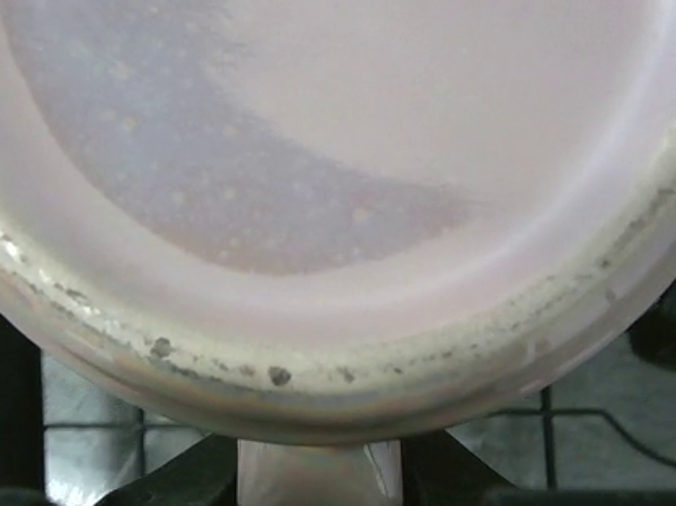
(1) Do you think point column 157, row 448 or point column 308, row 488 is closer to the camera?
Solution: point column 308, row 488
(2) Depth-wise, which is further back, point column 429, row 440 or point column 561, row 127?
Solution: point column 429, row 440
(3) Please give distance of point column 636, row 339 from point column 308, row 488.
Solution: 13.8 cm
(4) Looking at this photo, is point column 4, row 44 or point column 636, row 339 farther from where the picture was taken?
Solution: point column 636, row 339
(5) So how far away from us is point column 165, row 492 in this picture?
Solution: 7.7 cm
